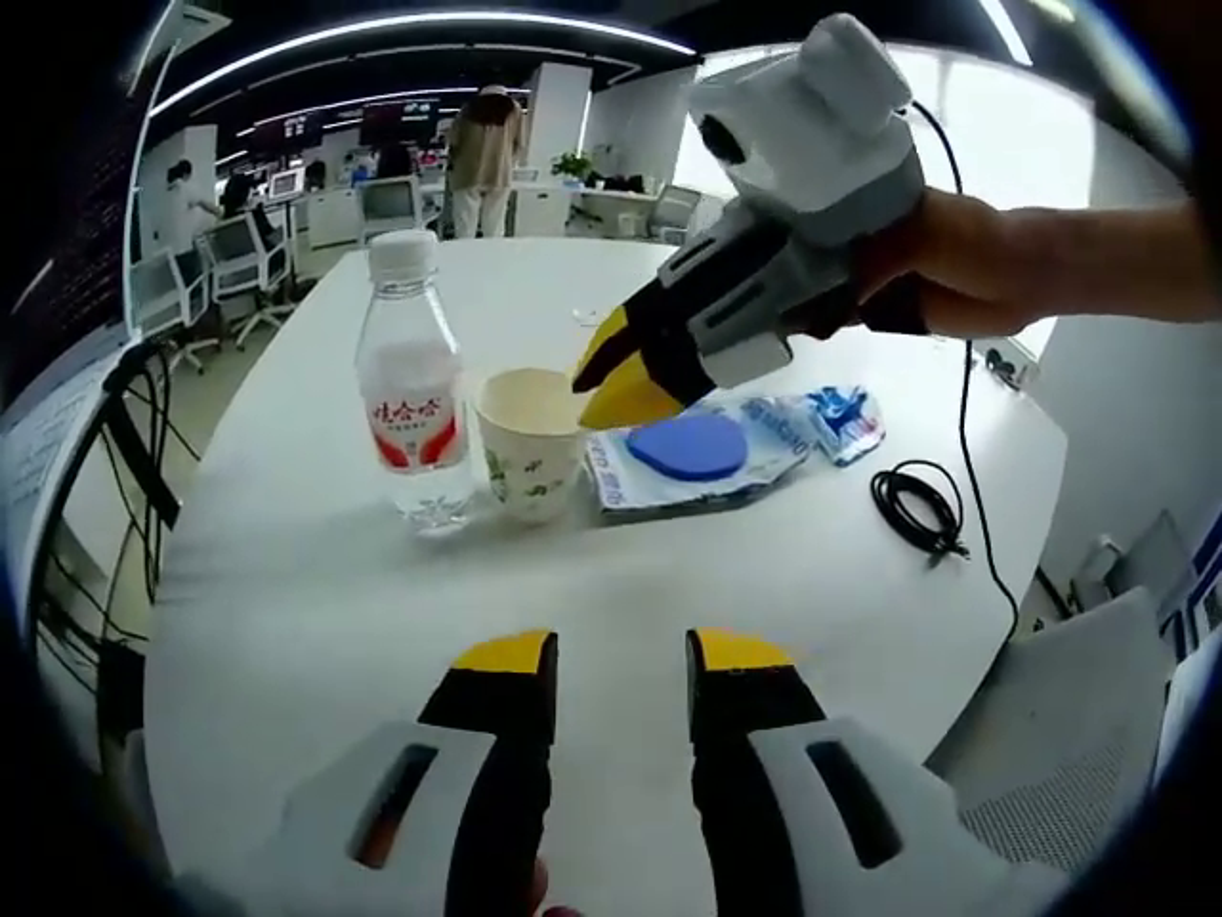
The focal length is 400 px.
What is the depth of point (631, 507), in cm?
26.2
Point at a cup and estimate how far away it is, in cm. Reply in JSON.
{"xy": [527, 409], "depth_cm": 24.2}
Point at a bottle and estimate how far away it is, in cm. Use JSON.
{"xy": [409, 363], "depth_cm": 15.5}
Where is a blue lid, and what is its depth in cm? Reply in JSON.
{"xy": [694, 447], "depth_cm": 32.1}
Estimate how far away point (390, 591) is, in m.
0.193
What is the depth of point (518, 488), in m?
0.226
